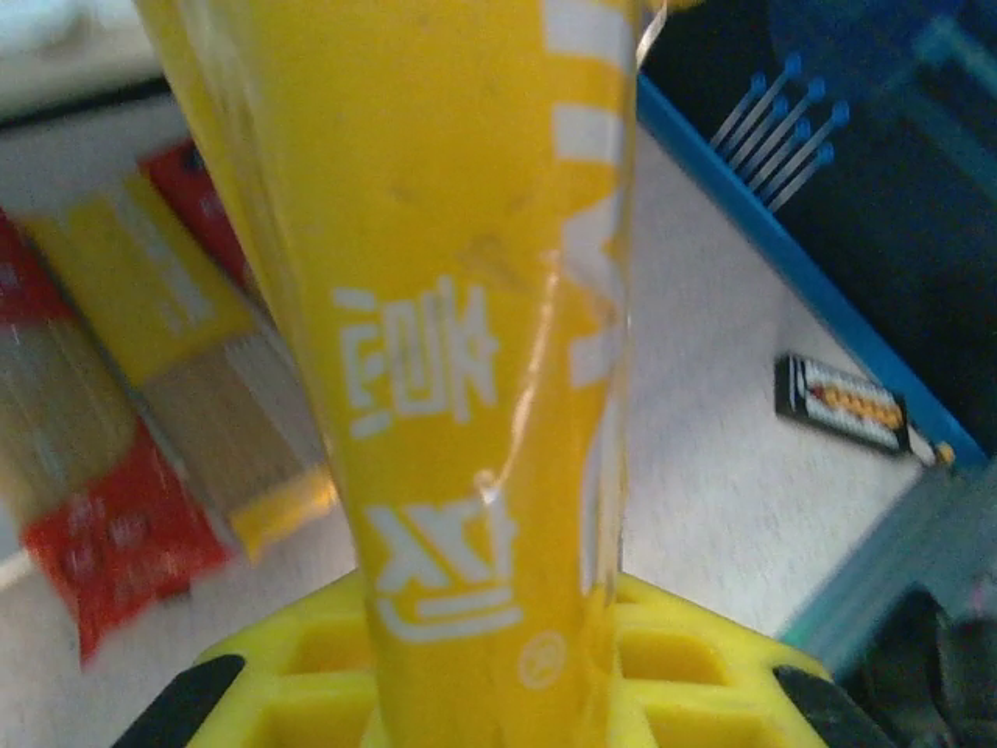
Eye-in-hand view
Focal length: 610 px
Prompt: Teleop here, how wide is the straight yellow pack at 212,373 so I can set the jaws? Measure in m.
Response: 0.087 metres

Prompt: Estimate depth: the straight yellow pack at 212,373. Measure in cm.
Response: 37.1 centimetres

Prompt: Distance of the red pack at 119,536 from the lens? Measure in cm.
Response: 30.9 centimetres

